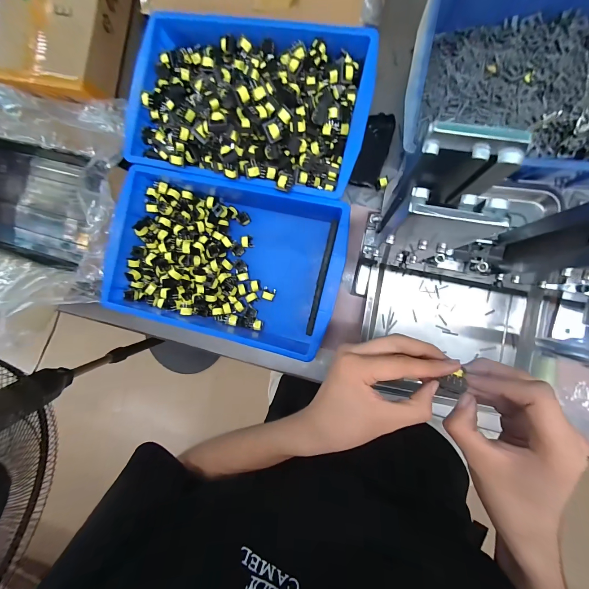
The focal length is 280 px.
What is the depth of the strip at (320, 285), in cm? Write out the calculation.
Opposite edges: (336, 220), (307, 335)
Actual span ≈ 17.8 cm
Span in pixels = √((336 - 307)² + (335 - 220)²) = 119 px
Distance = focal length × actual span / span in pixels = 280 × 17.8 / 119 = 41.9 cm
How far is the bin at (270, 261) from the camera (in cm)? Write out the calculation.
Opposite edges: (111, 228), (339, 286)
Actual span ≈ 40.8 cm
Span in pixels = √((339 - 111)² + (286 - 228)²) = 235 px
Distance = focal length × actual span / span in pixels = 280 × 40.8 / 235 = 48.6 cm
